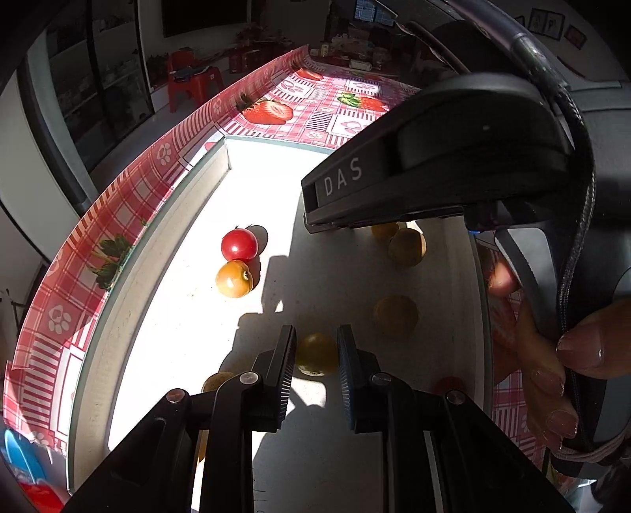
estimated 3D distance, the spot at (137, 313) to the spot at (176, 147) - 0.142 meters.
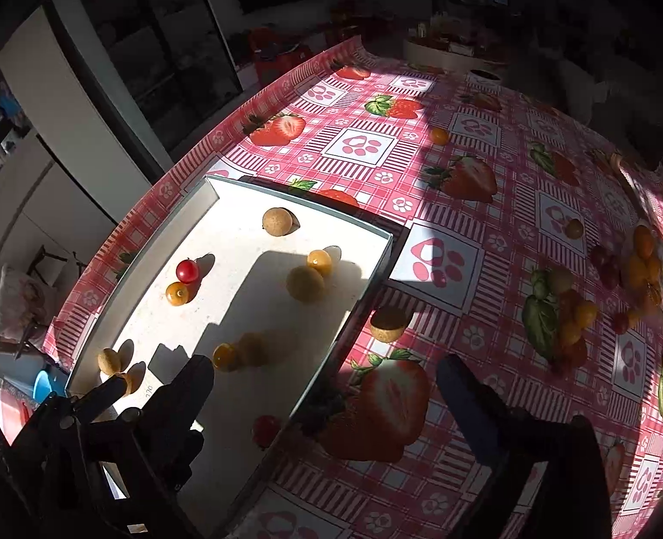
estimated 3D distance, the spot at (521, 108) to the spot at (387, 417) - 0.534 meters.
